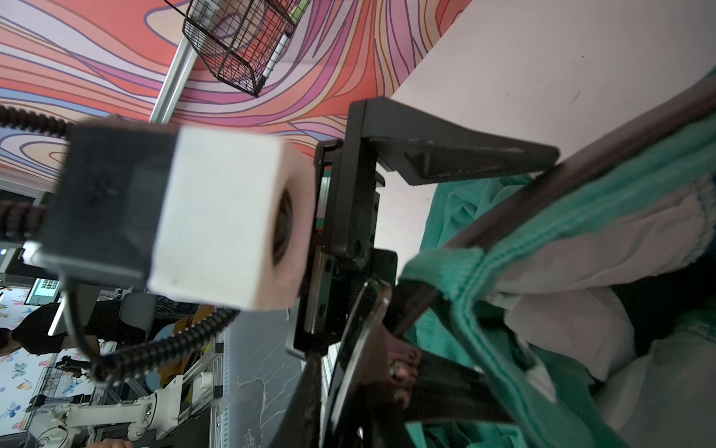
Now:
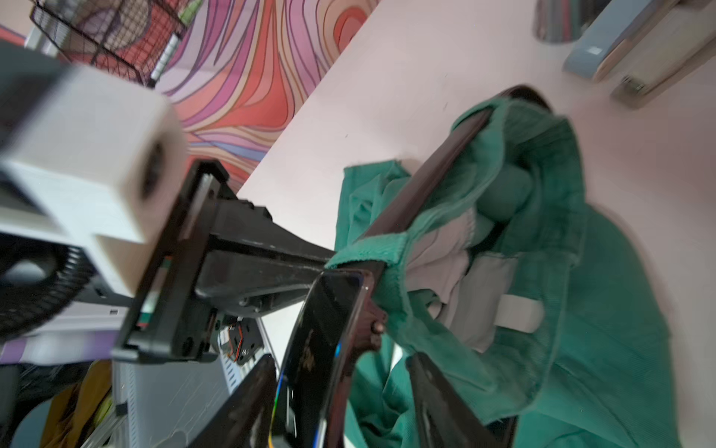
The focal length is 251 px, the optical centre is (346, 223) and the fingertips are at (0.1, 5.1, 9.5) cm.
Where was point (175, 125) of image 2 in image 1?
[297, 161]
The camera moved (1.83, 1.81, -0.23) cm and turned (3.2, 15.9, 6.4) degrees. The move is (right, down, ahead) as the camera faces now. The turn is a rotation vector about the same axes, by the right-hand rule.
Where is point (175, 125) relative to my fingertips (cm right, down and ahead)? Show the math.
In image 1: (297, 161)
Lens distortion: small
With the camera's turn undone = (297, 161) rotated by (-3.2, -15.9, -6.4) degrees = (213, 181)
Parallax in y = 181 - 125 = 56 px
Pixels from centre = 181 - 223 = -42 px
Depth = (focal length × move down - pixels from centre × move ahead) / parallax = (251 × 1.81 - (-42) × (-0.23)) / 56 = (454.31 - 9.66) / 56 = 444.65 / 56 = 7.9 cm
Right of the camera ≈ -5.4 cm
Down from the camera ≈ -2.9 cm
From the fingertips = (right, down, depth) - fingertips = (-5.4, -2.9, 7.9) - (0.1, 5.1, 9.5) = (-5.5, -8.0, -1.6) cm
Between the fingers? no
